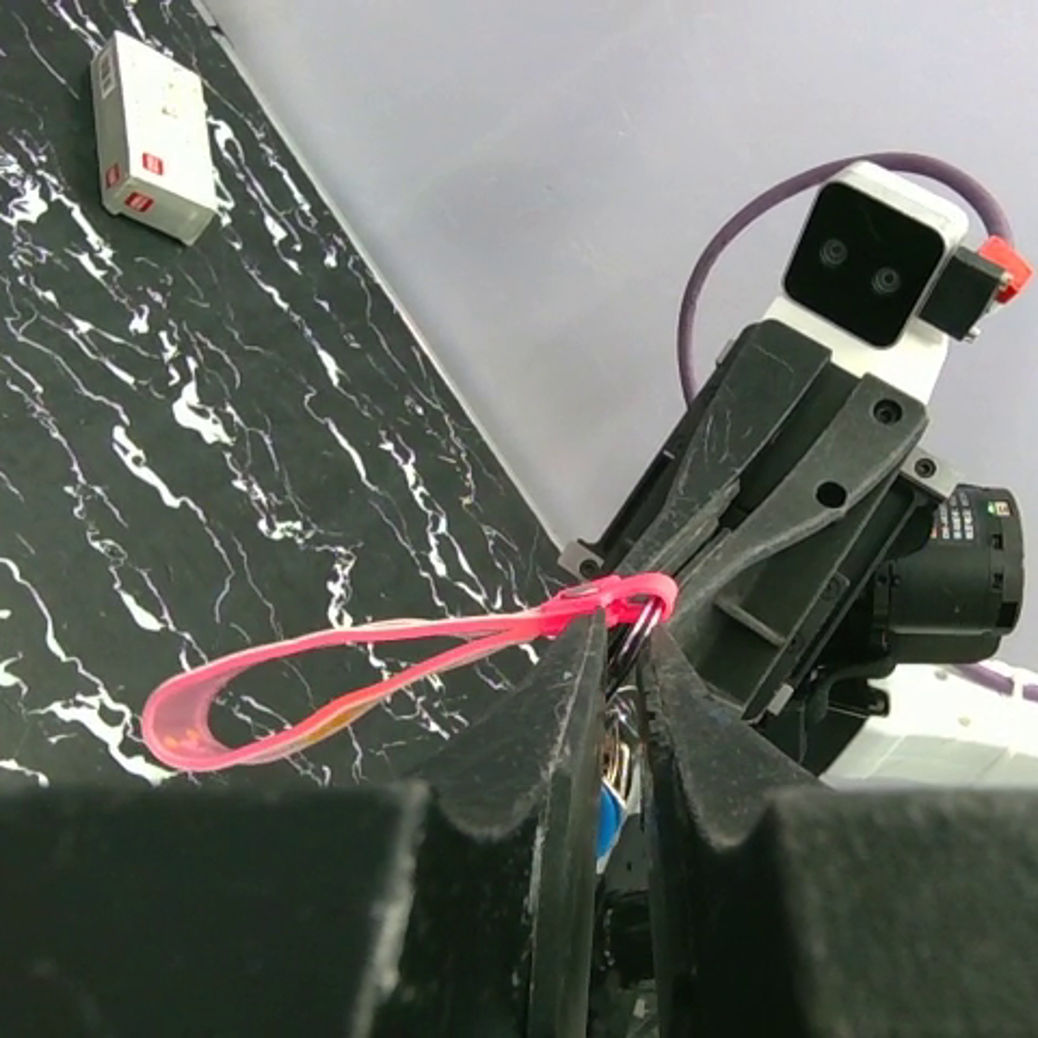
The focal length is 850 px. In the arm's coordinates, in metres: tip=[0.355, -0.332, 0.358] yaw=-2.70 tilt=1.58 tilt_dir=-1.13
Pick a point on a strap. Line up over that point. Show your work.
Strap: pixel (636, 593)
Where the gripper would land: left of the image
Error right in the image ~ 0.012 m
Error up in the image ~ 0.019 m
Image right, in the arm's axes = (cos(yaw), sin(yaw)) = (cos(-2.70), sin(-2.70)) = (-0.904, -0.427)
Image up, in the arm's axes = (-sin(yaw), cos(yaw)) = (0.427, -0.904)
Move = error right * image right + error up * image up = 0.012 * (-0.904, -0.427) + 0.019 * (0.427, -0.904) = (-0.003, -0.022) m
New position = tip + move = (0.355, -0.332) + (-0.003, -0.022) = (0.352, -0.354) m
Length of the move = sqrt((-0.003)**2 + (-0.022)**2) = 0.022 m
Lined up before moving (within 0.02 m)? 0.022 >= 0.02, so no
